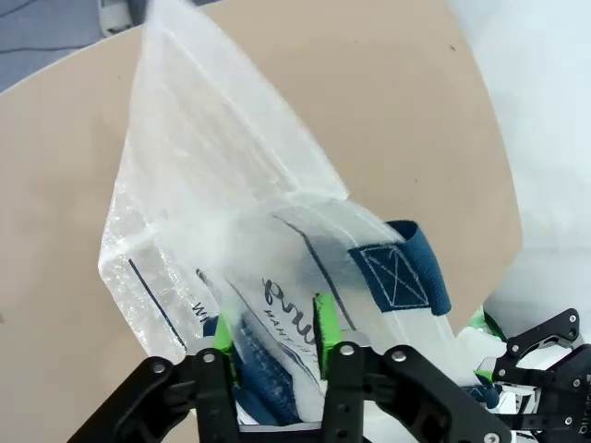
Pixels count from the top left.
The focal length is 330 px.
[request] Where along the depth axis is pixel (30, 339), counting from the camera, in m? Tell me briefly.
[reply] The camera sees pixel (30, 339) at a depth of 0.237 metres.
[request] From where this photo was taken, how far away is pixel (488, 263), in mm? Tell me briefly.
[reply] Pixel (488, 263) appears at a camera distance of 553 millimetres.
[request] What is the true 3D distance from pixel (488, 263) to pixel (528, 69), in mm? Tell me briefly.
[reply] The distance separating pixel (488, 263) and pixel (528, 69) is roughly 744 millimetres.
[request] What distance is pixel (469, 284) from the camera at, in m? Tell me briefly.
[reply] From the viewpoint of this photo, pixel (469, 284) is 0.526 metres away.
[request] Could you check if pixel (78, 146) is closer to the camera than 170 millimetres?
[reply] no
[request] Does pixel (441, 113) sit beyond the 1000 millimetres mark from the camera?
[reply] no
